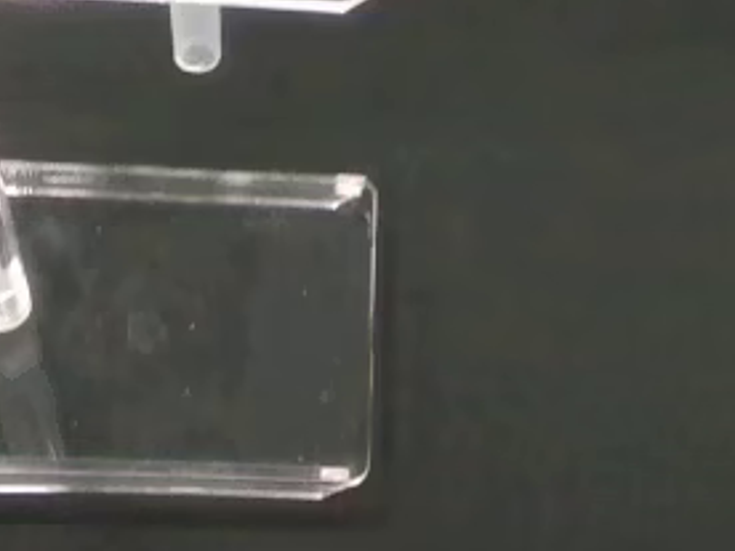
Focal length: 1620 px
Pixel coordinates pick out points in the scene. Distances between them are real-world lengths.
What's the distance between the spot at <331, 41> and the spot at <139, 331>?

11.6 cm

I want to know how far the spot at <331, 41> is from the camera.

50.0 cm

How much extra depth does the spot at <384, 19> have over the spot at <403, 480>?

8.2 cm

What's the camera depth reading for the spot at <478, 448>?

43.0 cm

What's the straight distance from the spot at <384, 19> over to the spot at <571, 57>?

6.0 cm

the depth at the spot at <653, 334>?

45.2 cm

